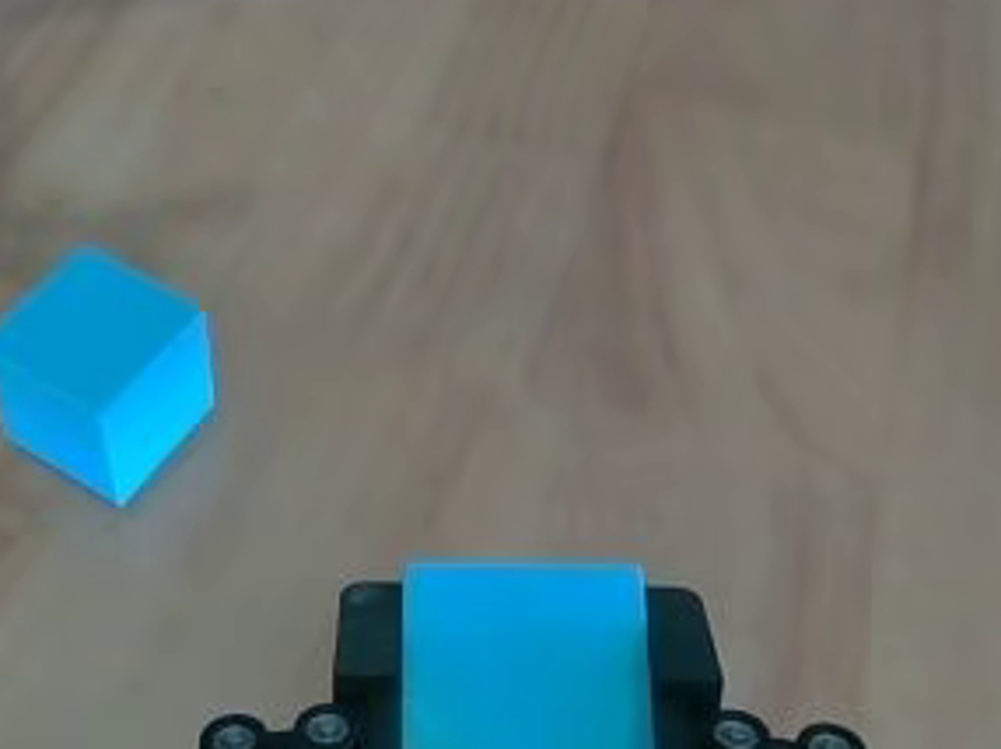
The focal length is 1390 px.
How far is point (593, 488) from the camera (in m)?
0.275
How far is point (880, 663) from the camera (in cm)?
25.2
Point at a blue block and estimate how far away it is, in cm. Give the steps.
Location: (99, 362)
Endpoints: (23, 299), (181, 443)
Apparent size = √((181 - 23)² + (443 - 299)²) = 214 px
Real size ≈ 4.1 cm
Distance from the camera = focal length · real size / apparent size = 1390 · 4.1 / 214 = 26.6 cm
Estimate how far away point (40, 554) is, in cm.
25.8
